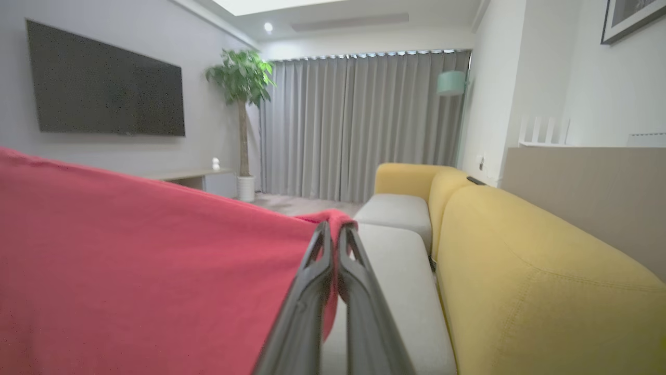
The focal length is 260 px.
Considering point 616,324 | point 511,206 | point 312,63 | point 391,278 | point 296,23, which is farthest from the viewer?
point 312,63

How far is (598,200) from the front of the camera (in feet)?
2.253

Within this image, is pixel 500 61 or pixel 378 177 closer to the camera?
pixel 500 61

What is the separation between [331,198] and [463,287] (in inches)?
127.83

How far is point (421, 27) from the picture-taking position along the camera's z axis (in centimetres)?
315.4

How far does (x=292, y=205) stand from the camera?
3549 mm

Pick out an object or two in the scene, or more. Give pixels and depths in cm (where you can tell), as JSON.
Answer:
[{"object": "wall TV", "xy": [104, 84], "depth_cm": 195.2}, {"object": "garment", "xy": [146, 260]}, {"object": "potted plant", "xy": [240, 94], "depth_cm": 331.1}]

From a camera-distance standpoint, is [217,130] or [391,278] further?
[217,130]

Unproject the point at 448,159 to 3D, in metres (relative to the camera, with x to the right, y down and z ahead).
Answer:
(1.514, -0.645, 3.370)

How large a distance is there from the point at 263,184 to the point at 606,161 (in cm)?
413.5

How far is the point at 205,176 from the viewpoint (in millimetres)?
2750

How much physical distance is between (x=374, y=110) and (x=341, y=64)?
31.32 inches

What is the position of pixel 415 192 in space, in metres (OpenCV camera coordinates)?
(0.873, -0.173, 2.742)

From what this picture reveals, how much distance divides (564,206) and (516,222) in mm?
335

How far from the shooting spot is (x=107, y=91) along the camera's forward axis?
1983 mm

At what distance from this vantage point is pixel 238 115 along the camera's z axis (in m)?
3.544

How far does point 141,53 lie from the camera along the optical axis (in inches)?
86.54

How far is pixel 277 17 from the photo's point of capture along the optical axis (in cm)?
313.6
